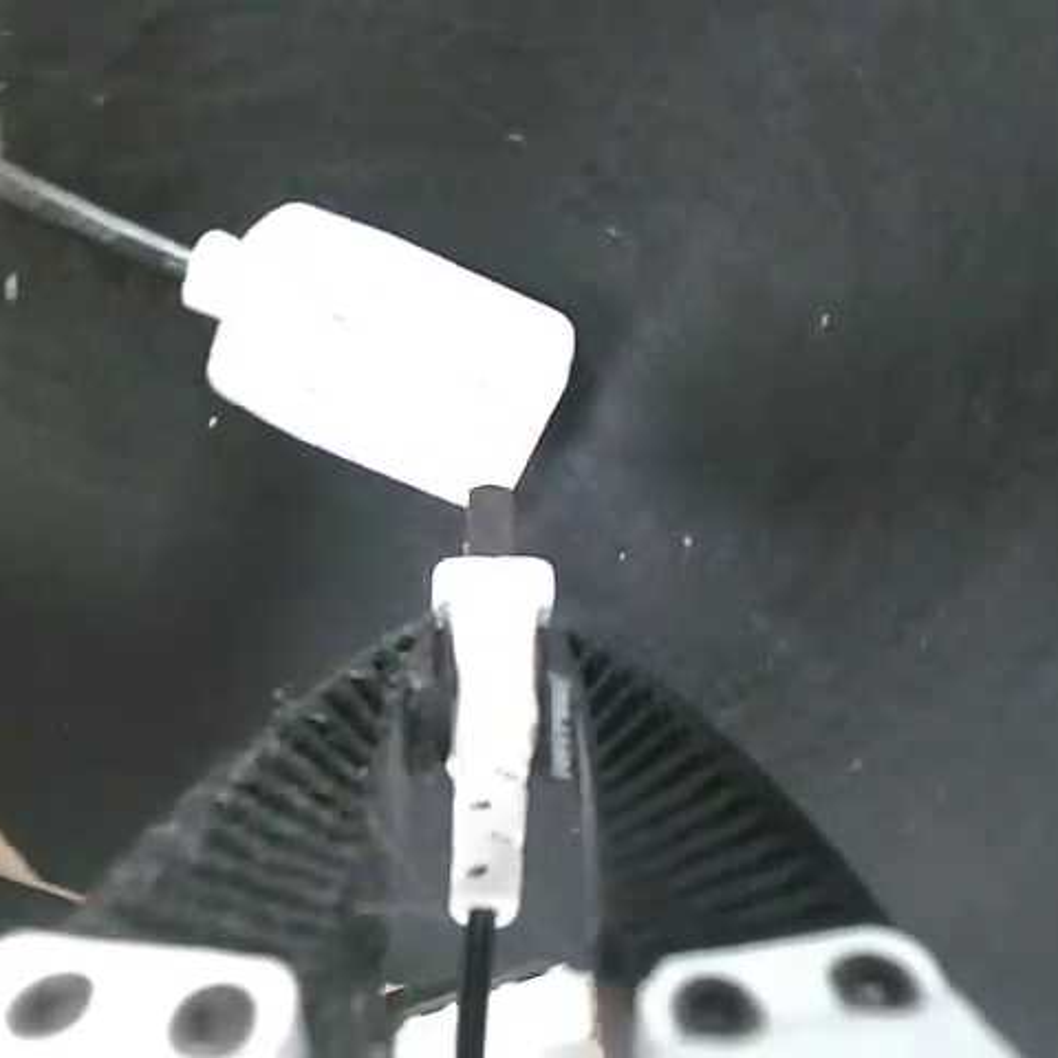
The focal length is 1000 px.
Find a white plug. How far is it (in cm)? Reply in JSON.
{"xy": [369, 347], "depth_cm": 14.2}
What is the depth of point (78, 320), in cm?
16.0
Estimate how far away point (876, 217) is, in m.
0.146
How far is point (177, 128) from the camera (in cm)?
14.4
